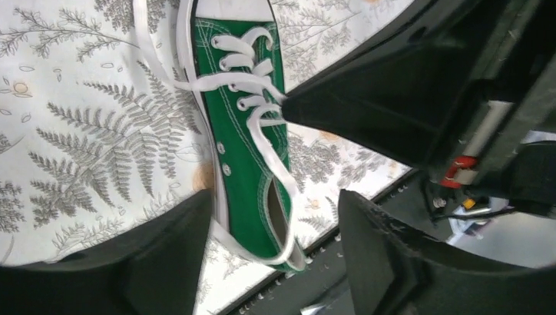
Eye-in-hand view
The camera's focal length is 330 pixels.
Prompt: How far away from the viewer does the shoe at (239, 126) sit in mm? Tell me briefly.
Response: Looks like 255 millimetres.

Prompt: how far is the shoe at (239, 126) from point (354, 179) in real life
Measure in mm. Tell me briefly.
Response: 185 millimetres

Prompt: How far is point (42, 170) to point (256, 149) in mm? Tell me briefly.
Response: 156 millimetres

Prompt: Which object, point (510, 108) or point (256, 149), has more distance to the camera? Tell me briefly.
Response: That would be point (256, 149).

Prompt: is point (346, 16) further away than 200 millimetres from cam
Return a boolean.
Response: True

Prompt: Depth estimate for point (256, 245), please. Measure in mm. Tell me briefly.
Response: That's 270 millimetres.

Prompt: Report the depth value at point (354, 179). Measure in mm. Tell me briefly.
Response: Depth: 387 millimetres.

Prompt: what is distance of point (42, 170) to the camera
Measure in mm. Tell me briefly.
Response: The depth is 239 millimetres.

